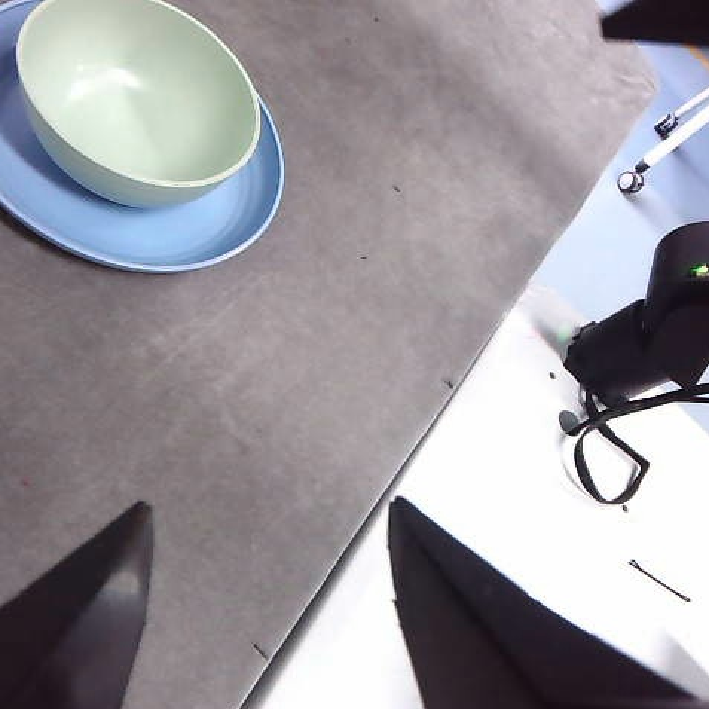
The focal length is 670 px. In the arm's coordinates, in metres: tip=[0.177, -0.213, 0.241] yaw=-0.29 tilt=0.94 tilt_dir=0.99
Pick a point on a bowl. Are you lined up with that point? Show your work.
Bowl: pixel (140, 103)
Where the gripper would land, going straight down: (91, 659)
Error right in the picture: about -0.014 m, after correcting for the viewing angle (in raw pixels, the point is right of the landing spot)
Error up in the picture: about 0.332 m
Picture right, in the arm's axes = (cos(yaw), sin(yaw)) = (cos(-0.29), sin(-0.29)) = (0.958, -0.286)
Picture up, in the arm's axes = (-sin(yaw), cos(yaw)) = (0.286, 0.958)
Move = error right * picture right + error up * picture up = -0.014 * (0.958, -0.286) + 0.332 * (0.286, 0.958) = (0.082, 0.322) m
Goal = tip + move = (0.177, -0.213) + (0.082, 0.322) = (0.259, 0.109) m
Length of the move = sqrt(0.082^2 + 0.322^2) = 0.332 m
Lined up (within 0.02 m)? 0.332 >= 0.02, so no
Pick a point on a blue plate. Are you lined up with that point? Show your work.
Blue plate: pixel (196, 234)
Where the gripper would land, going straight down: (91, 659)
Error right in the picture: about 0.030 m
Error up in the picture: about 0.242 m
Picture right, in the arm's axes = (cos(yaw), sin(yaw)) = (cos(-0.29), sin(-0.29)) = (0.958, -0.286)
Picture up, in the arm's axes = (-sin(yaw), cos(yaw)) = (0.286, 0.958)
Move = error right * picture right + error up * picture up = 0.030 * (0.958, -0.286) + 0.242 * (0.286, 0.958) = (0.098, 0.223) m
Goal = tip + move = (0.177, -0.213) + (0.098, 0.223) = (0.275, 0.010) m
Length of the move = sqrt(0.098^2 + 0.223^2) = 0.244 m
Lined up (within 0.02 m)? 0.244 >= 0.02, so no
